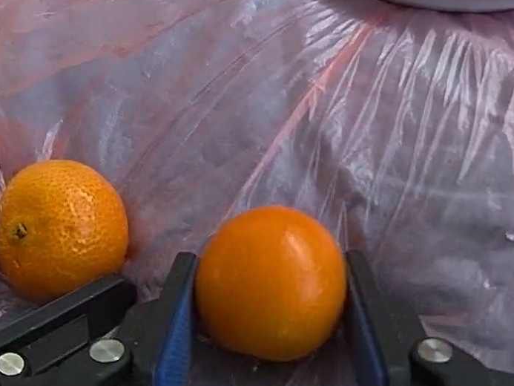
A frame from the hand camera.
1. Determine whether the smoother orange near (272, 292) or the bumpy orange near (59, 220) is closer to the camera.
Looks like the smoother orange.
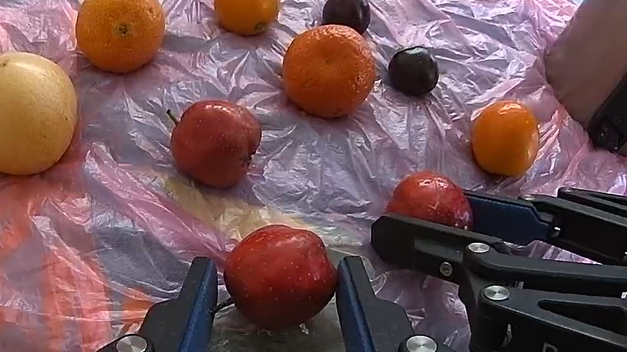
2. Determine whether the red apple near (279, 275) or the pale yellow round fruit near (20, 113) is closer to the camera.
Looks like the red apple.
